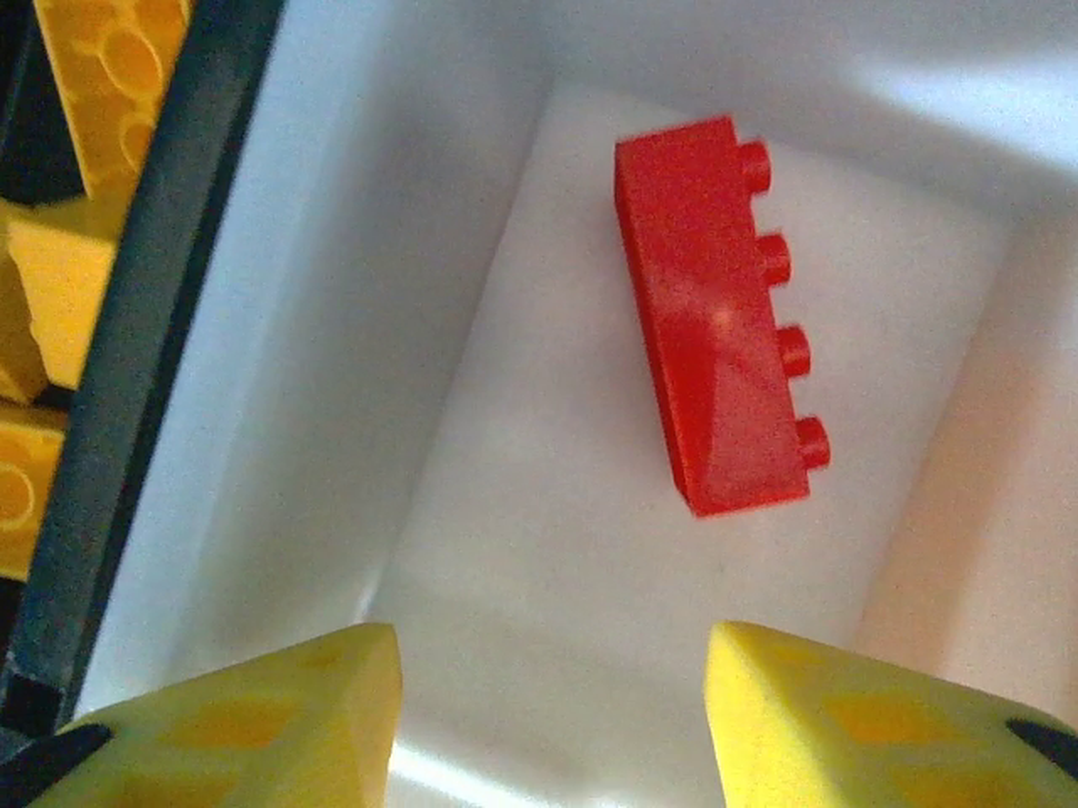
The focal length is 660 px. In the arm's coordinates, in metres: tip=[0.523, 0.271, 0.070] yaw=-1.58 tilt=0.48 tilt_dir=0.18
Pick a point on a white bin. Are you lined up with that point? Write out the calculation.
White bin: pixel (507, 558)
Where the gripper would land: (572, 573)
Gap right in the image ~ -0.014 m
Gap up in the image ~ 0.003 m
Image right, in the arm's axes = (cos(yaw), sin(yaw)) = (cos(-1.58), sin(-1.58)) = (-0.009, -1.000)
Image up, in the arm's axes = (-sin(yaw), cos(yaw)) = (1.000, -0.009)
Move = gap right * image right + gap up * image up = -0.014 * (-0.009, -1.000) + 0.003 * (1.000, -0.009) = (0.003, 0.014) m
Goal = tip + move = (0.523, 0.271) + (0.003, 0.014) = (0.526, 0.285) m
Length of the move = sqrt(0.003**2 + 0.014**2) = 0.014 m
Lined up (within 0.02 m)? 0.014 < 0.02, so yes
